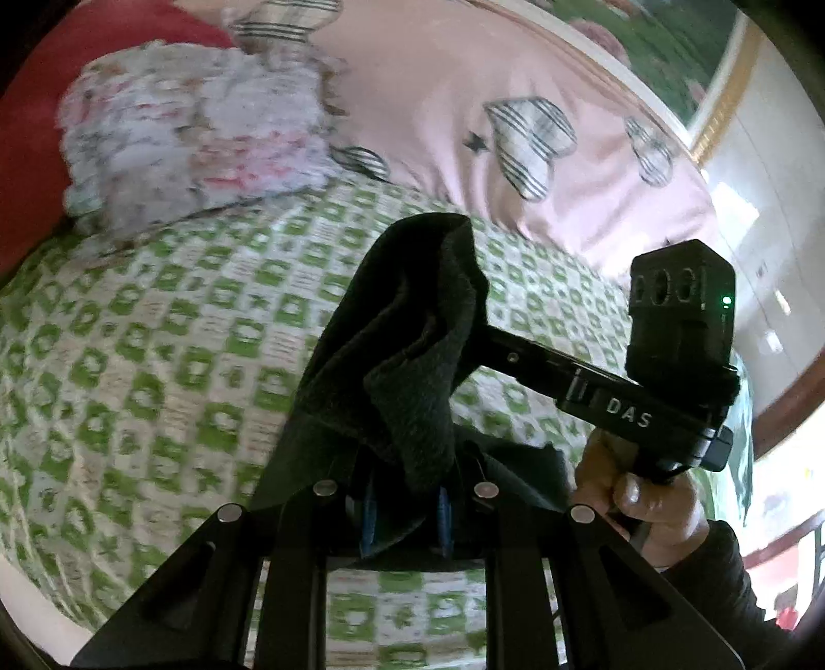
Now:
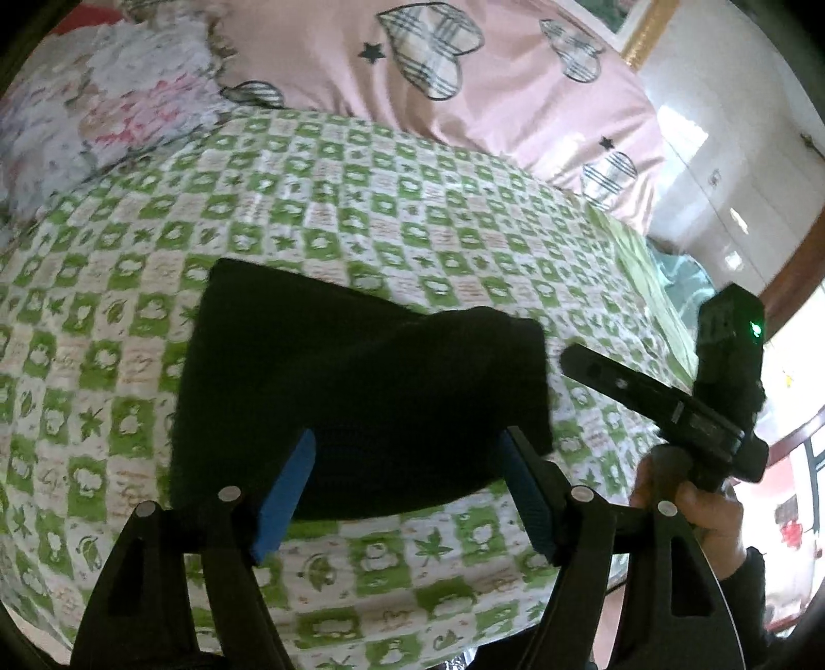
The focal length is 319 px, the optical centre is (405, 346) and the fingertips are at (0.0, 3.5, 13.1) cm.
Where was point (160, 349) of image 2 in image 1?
[282, 424]
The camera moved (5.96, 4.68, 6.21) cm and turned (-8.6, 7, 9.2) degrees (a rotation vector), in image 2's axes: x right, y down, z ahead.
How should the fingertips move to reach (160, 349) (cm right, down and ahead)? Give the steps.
Match in image 1: (282, 424)
Lens distortion: too large to triangulate
Estimated depth ≈ 19.1 cm
Right of the camera ≈ -18.8 cm
Down from the camera ≈ 0.2 cm
Offset = (right, down, depth) - fingertips = (-18.8, 0.2, 19.1) - (0.0, 3.5, 13.1) = (-18.8, -3.3, 6.0) cm
Is that point where the fingertips would close? no
